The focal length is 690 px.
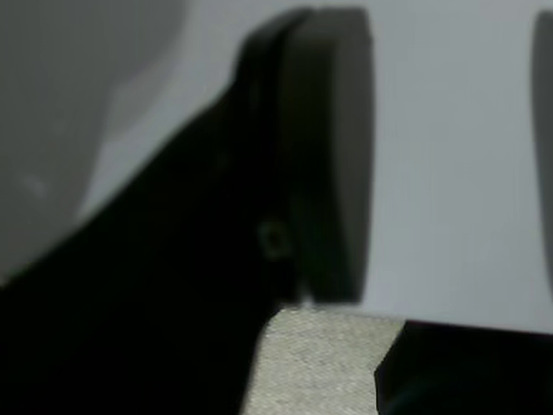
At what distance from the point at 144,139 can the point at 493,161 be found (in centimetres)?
12.2

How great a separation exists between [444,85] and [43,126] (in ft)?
0.42

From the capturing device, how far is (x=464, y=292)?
0.26m

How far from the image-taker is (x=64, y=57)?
22.4cm

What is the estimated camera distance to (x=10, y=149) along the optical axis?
231mm

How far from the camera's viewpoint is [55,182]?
236 mm

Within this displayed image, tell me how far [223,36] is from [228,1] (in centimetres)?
1.1

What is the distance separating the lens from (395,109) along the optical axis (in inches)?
9.43

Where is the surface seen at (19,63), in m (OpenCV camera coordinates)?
(-0.073, -0.044, 0.224)

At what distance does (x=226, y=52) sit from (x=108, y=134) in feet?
0.14

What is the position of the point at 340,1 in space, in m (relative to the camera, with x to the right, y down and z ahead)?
(0.021, -0.068, 0.226)

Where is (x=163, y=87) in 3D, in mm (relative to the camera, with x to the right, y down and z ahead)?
(-34, -39, 230)

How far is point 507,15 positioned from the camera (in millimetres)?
232

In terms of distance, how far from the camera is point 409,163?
0.25 m

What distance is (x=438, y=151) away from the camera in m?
0.25

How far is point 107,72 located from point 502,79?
133 mm

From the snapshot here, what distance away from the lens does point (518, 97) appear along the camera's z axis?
0.24m

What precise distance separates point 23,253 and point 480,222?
15.3 centimetres
